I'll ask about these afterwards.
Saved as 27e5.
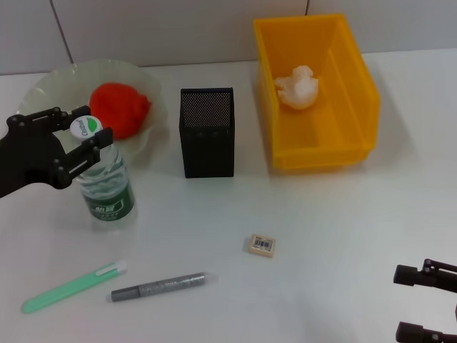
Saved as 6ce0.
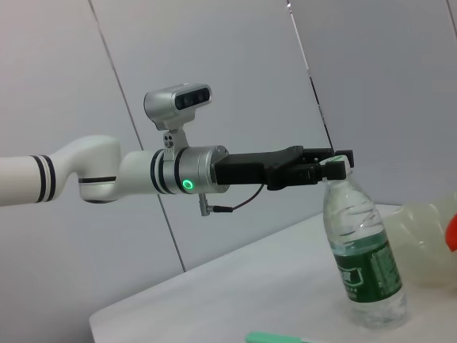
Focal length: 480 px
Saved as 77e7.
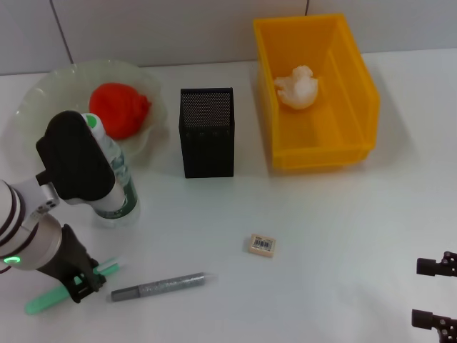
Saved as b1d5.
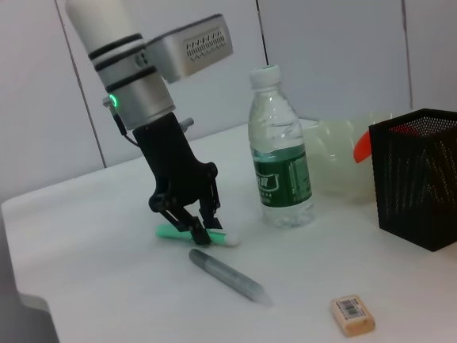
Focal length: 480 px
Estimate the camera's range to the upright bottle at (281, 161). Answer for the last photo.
around 51.8 cm
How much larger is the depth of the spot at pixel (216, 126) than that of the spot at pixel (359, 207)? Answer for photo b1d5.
around 48.2 cm
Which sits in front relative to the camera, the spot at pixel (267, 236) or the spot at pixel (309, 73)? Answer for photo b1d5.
the spot at pixel (267, 236)
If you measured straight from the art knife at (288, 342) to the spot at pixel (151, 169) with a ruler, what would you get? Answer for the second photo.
around 25.8 cm
